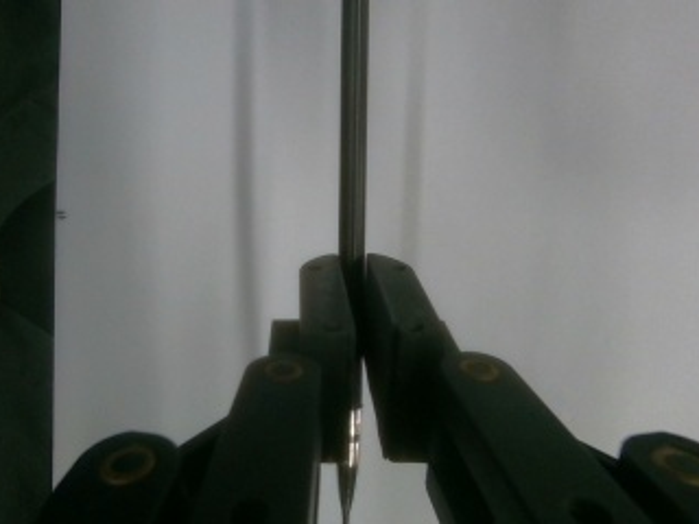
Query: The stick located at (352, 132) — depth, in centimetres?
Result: approx. 9.1 centimetres
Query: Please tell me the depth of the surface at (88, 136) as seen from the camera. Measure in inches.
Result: approx. 6.1 inches
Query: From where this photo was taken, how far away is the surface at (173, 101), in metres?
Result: approx. 0.160 metres
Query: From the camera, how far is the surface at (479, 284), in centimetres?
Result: approx. 19.4 centimetres
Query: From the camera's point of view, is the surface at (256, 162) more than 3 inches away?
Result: yep
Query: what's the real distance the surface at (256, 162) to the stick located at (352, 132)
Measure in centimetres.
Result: approx. 8.6 centimetres
